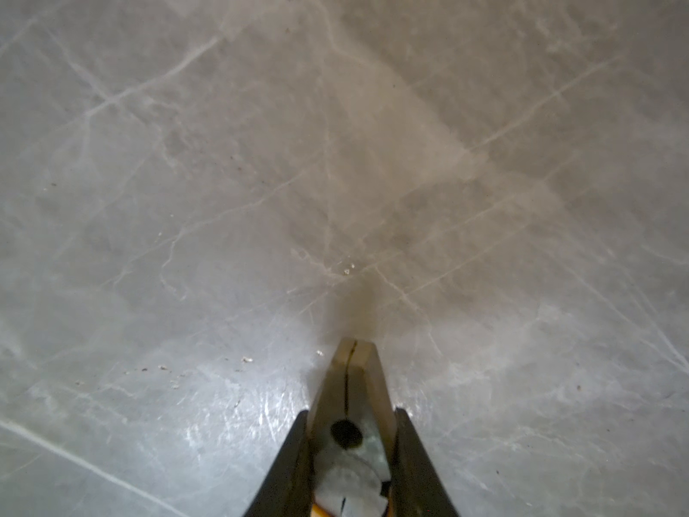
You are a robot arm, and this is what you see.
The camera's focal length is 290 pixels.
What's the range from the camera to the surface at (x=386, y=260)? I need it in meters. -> 0.110 meters
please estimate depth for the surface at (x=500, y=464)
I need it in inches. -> 5.2 inches
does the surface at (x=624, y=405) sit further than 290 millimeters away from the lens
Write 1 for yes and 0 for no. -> 0
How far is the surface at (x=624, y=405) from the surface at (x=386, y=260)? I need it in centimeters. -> 12.5 centimeters
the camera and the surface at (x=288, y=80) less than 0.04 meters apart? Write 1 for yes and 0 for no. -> 0
